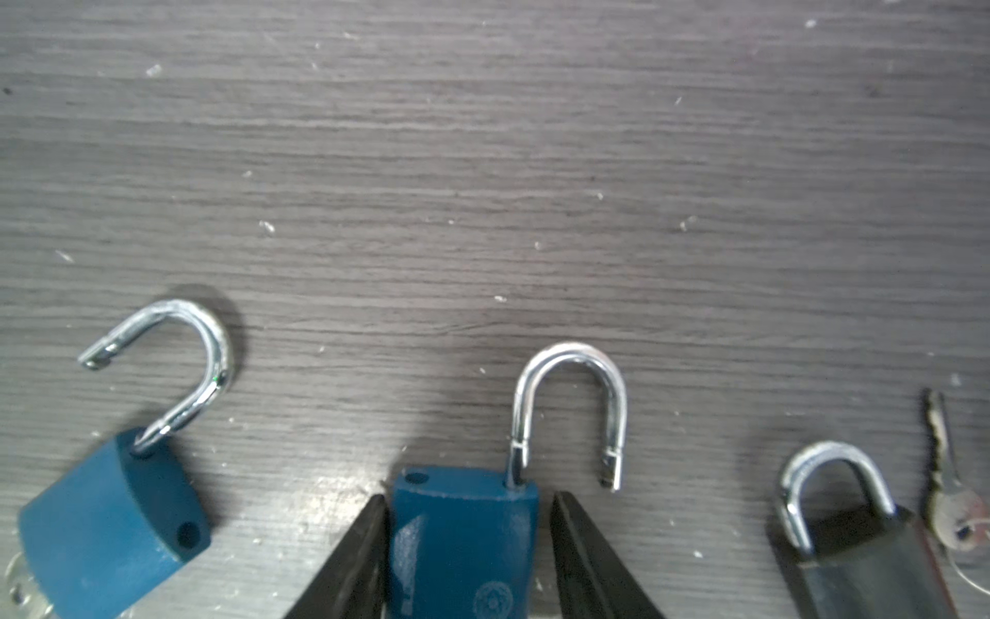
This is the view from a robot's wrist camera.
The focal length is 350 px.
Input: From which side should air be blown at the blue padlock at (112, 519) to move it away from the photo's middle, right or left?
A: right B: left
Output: A
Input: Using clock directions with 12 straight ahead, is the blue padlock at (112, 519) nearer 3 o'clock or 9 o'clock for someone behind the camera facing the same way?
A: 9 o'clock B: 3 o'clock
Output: A
